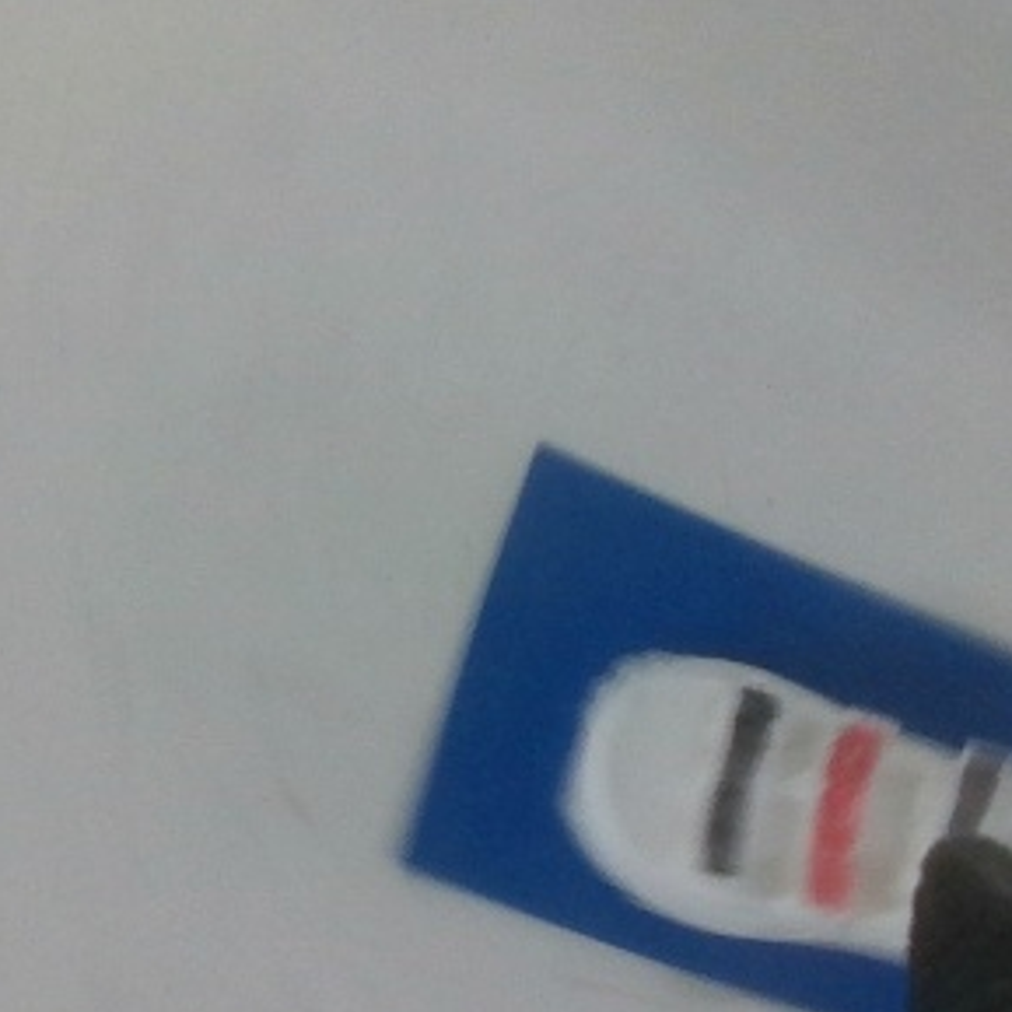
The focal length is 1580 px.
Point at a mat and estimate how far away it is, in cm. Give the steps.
Position in the image: (576, 691)
Edges: (763, 991), (914, 614)
Size in pixels = √((914 - 763)² + (991 - 614)²) = 406 px
True size ≈ 9.3 cm
Distance from the camera = focal length · true size / size in pixels = 1580 · 9.3 / 406 = 36.2 cm
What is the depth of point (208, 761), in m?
0.335
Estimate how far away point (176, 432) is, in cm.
34.5
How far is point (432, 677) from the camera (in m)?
0.346
